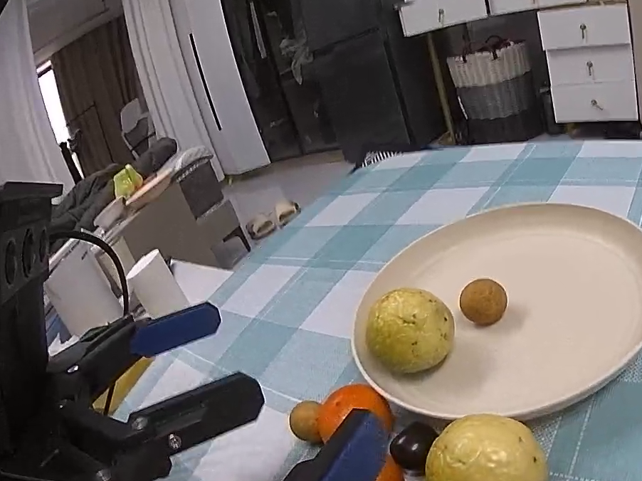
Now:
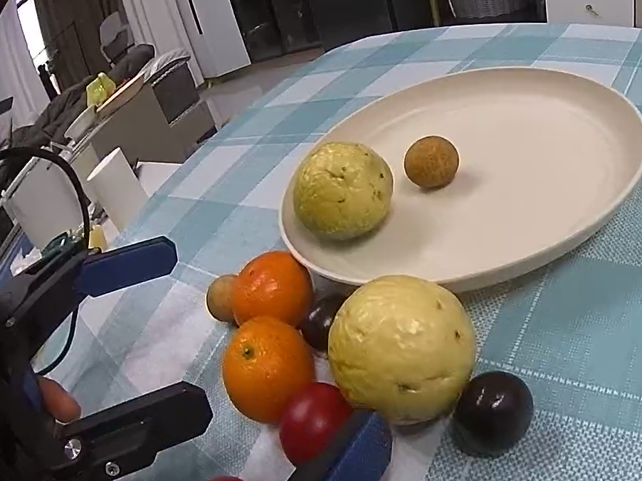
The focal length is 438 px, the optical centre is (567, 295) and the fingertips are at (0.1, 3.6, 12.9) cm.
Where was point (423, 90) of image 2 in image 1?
[463, 227]
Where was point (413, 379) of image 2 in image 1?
out of view
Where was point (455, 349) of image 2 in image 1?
[534, 470]
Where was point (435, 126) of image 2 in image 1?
[479, 261]
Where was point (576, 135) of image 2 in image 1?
[604, 268]
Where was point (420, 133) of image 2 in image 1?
[469, 272]
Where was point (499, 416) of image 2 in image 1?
out of view
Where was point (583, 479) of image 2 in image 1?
out of view
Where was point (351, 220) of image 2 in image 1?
[422, 359]
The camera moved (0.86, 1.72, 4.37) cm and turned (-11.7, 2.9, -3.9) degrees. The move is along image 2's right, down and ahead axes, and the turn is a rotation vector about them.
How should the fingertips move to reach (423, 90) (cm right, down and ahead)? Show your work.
Same point in image 1: (463, 227)
Lens distortion: too large to triangulate
Estimated depth ≈ 27.8 cm
Right of the camera ≈ -10.4 cm
Down from the camera ≈ -14.8 cm
From the fingertips = (right, down, depth) - fingertips = (-10.4, -14.8, 27.8) - (0.1, 3.6, 12.9) = (-10.5, -18.4, 14.9) cm
Between the fingers? no
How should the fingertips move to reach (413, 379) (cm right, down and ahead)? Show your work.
Same point in image 1: out of view, so can't triangulate
Estimated depth ≈ 11.7 cm
Right of the camera ≈ -4.3 cm
Down from the camera ≈ 2.4 cm
From the fingertips = (right, down, depth) - fingertips = (-4.3, 2.4, 11.7) - (0.1, 3.6, 12.9) = (-4.4, -1.2, -1.2) cm
Between the fingers? maybe
